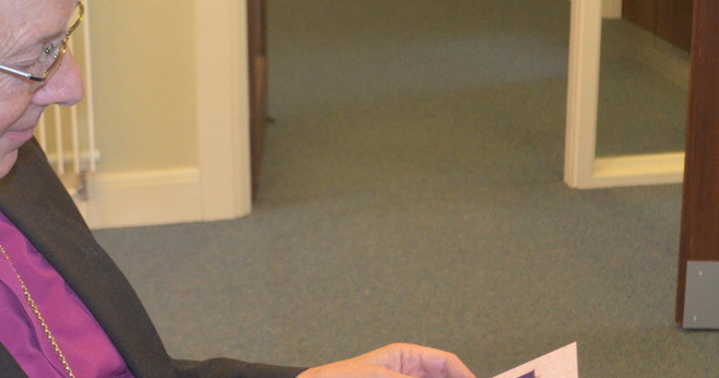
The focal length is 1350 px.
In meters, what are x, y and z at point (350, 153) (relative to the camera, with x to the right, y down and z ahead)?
(-0.04, -0.13, 4.83)

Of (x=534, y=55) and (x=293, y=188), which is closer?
(x=293, y=188)

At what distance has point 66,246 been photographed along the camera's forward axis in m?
1.48

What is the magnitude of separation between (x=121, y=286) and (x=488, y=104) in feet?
13.0

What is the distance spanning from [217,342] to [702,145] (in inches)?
49.4

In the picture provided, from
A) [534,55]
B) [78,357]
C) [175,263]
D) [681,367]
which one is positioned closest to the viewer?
[78,357]

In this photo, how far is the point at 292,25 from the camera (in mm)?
6675

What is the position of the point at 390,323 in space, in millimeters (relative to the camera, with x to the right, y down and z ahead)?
(79, 348, 3510)

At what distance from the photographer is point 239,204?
4.28 metres

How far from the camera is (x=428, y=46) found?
20.6ft

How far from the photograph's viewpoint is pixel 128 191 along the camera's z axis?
13.8 ft

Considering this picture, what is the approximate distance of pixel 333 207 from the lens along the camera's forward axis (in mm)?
4331

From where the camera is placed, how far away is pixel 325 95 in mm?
5546

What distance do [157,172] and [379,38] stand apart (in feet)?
7.88

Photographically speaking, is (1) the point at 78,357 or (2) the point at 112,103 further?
(2) the point at 112,103

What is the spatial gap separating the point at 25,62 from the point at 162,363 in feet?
1.49

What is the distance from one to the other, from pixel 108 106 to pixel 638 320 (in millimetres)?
1698

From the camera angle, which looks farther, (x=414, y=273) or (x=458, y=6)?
(x=458, y=6)

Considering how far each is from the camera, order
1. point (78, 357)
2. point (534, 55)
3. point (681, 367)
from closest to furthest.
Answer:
point (78, 357)
point (681, 367)
point (534, 55)

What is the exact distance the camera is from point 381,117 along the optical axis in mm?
5246

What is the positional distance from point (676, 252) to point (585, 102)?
25.3 inches

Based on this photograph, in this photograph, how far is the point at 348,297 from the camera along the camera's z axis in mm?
3672

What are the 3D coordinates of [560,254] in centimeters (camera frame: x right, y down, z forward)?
(57, 19, 395)
